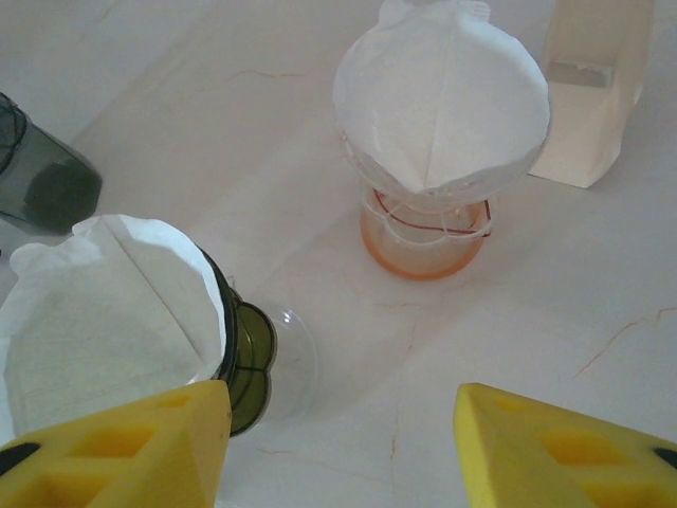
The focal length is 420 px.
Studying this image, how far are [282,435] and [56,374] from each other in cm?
18.5

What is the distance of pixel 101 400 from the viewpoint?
0.193 meters

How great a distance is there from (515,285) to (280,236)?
205mm

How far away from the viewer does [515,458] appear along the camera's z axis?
64 mm

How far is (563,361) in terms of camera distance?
0.313m

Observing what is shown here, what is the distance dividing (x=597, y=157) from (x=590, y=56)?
0.103m

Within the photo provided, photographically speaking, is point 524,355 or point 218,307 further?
point 524,355

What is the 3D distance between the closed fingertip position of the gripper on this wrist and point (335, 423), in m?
0.248

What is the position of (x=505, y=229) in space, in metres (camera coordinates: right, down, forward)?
(0.143, -0.021, 0.352)

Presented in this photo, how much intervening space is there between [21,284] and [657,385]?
0.397 m

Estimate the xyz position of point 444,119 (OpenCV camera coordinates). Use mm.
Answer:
(62, -78, 238)

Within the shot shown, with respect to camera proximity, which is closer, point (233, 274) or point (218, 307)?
point (218, 307)

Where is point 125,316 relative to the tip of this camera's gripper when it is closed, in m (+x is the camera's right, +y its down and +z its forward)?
(-0.106, -0.002, 0.111)

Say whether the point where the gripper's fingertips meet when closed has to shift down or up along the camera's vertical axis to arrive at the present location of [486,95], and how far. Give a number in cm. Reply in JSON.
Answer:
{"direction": "up", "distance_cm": 11.1}

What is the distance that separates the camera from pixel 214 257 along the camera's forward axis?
0.381 m

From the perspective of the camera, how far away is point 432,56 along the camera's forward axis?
0.213 m

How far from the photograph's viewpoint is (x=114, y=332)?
0.204m

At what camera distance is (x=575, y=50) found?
374 millimetres

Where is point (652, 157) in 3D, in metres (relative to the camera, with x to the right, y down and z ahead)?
(0.272, -0.083, 0.354)

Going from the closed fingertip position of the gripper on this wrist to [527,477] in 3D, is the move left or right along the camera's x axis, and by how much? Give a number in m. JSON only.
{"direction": "right", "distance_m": 0.027}

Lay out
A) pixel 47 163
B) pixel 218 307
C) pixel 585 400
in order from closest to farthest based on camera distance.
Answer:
pixel 218 307, pixel 585 400, pixel 47 163

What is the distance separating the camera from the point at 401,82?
0.228 m

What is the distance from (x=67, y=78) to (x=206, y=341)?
43.7 cm

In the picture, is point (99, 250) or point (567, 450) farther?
point (99, 250)

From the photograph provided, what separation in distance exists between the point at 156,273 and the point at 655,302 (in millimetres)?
354

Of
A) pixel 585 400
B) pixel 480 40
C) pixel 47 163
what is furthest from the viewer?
pixel 47 163

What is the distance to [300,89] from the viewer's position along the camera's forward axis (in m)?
0.428
